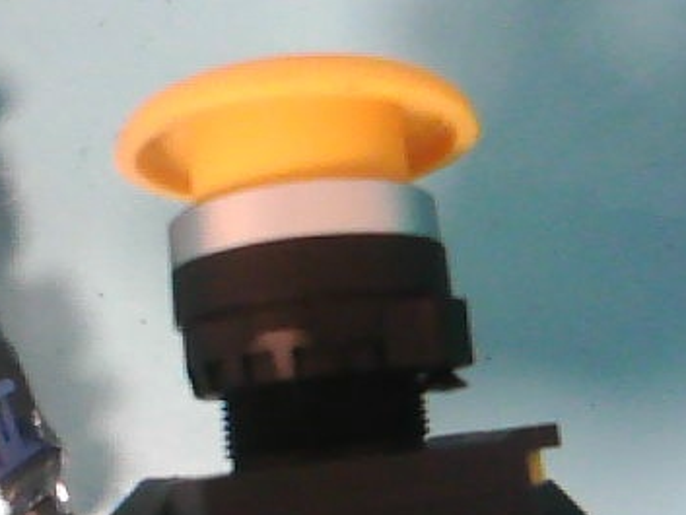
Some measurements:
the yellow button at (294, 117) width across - 1.3 centimeters.
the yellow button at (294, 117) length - 4.0 centimeters.
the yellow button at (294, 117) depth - 10.1 centimeters.
